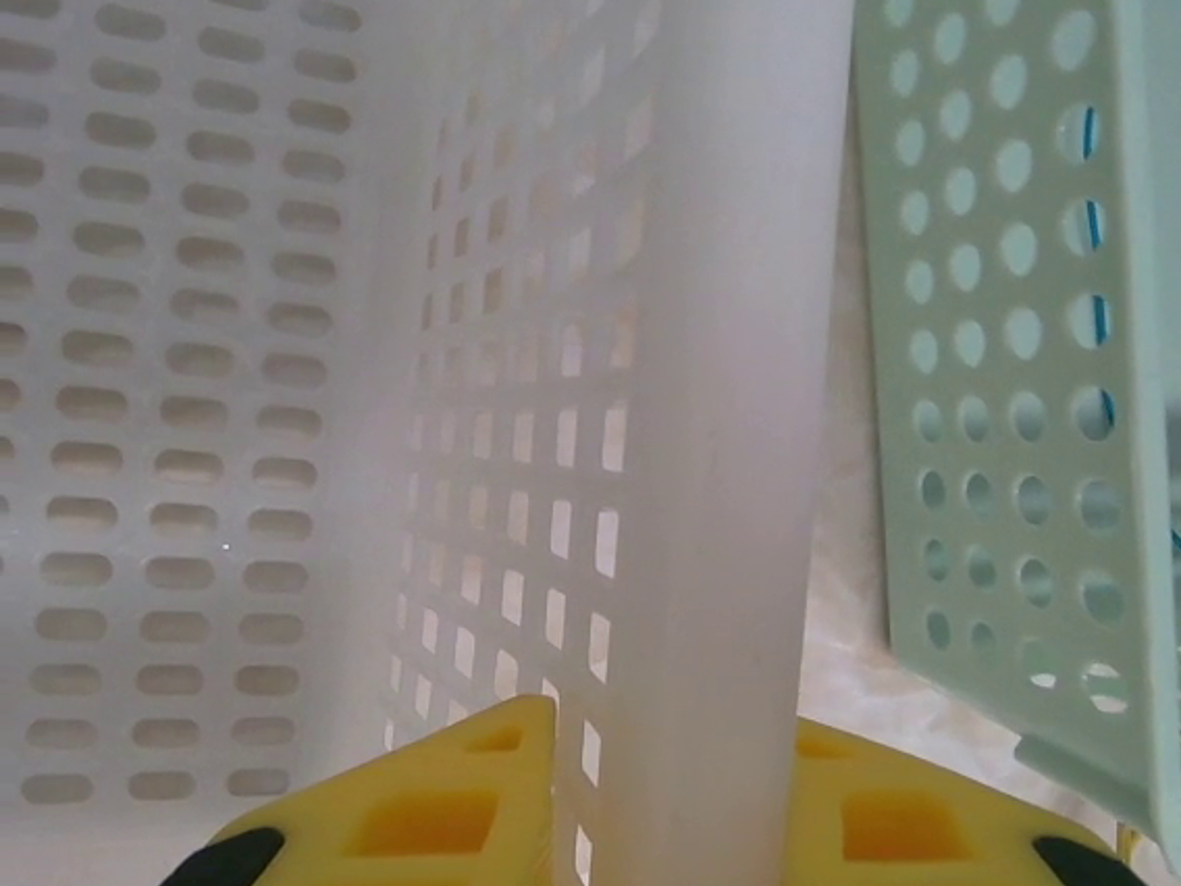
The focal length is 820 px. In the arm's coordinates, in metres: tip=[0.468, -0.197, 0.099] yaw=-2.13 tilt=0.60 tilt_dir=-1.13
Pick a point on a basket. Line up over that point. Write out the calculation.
Basket: at (1103, 389)
Going straight down, the gripper lands at: (526, 632)
Offset right in the image: about 0.075 m
Offset up in the image: about 0.044 m
Image right, in the arm's axes = (cos(yaw), sin(yaw)) = (cos(-2.13), sin(-2.13)) = (-0.531, -0.848)
Image up, in the arm's axes = (-sin(yaw), cos(yaw)) = (0.848, -0.531)
Move = offset right * image right + offset up * image up = 0.075 * (-0.531, -0.848) + 0.044 * (0.848, -0.531) = (-0.003, -0.087) m
Goal = tip + move = (0.468, -0.197) + (-0.003, -0.087) = (0.465, -0.284) m
Length of the move = sqrt((-0.003)^2 + (-0.087)^2) = 0.087 m
Lined up already (within 0.02 m)? 0.087 >= 0.02, so no
